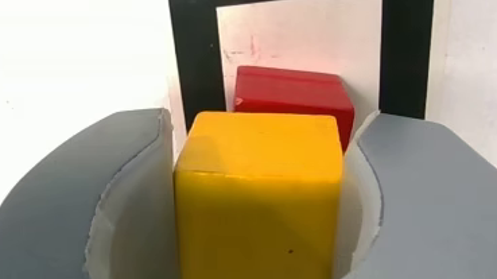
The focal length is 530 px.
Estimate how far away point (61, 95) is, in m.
0.227
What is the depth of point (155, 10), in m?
0.206
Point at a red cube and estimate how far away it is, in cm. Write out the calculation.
Pixel: (292, 89)
Edges: (236, 75), (354, 117)
Size in pixels = √((354 − 236)² + (117 − 75)²) = 125 px
True size ≈ 4.7 cm
Depth = focal length × true size / size in pixels = 530 × 4.7 / 125 = 19.9 cm
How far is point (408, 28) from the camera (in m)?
0.197
